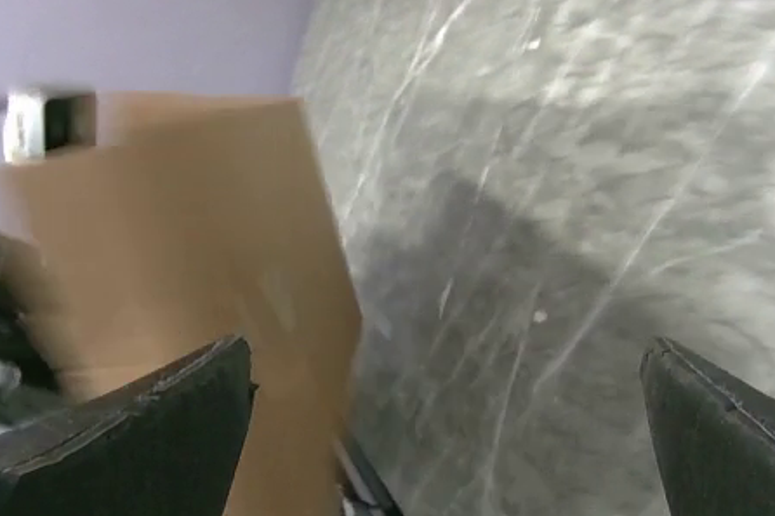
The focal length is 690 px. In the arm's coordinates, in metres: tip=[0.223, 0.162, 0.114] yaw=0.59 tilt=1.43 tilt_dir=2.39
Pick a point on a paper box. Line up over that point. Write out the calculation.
Paper box: at (185, 231)
Going straight down, the gripper lands at: (757, 410)
Offset right in the picture ≈ -0.068 m
Offset up in the picture ≈ 0.046 m
Picture right, in the arm's axes = (cos(yaw), sin(yaw)) = (cos(0.59), sin(0.59)) = (0.831, 0.556)
Picture up, in the arm's axes = (-sin(yaw), cos(yaw)) = (-0.556, 0.831)
Move = offset right × picture right + offset up × picture up = -0.068 × (0.831, 0.556) + 0.046 × (-0.556, 0.831) = (-0.082, 0.000) m
Target = tip + move = (0.223, 0.162) + (-0.082, 0.000) = (0.141, 0.162) m
Distance to move = √((-0.082)² + 0.000²) = 0.082 m
Lined up before moving (within 0.02 m)? 0.082 ≥ 0.02, so no
